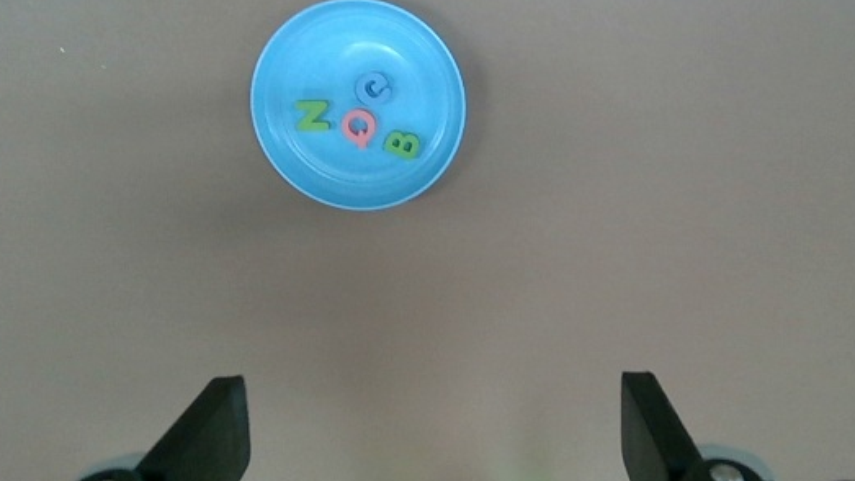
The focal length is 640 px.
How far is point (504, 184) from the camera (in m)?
0.629
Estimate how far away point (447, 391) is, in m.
0.687
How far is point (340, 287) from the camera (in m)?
0.656
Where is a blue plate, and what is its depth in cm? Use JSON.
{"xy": [358, 90], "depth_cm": 59.9}
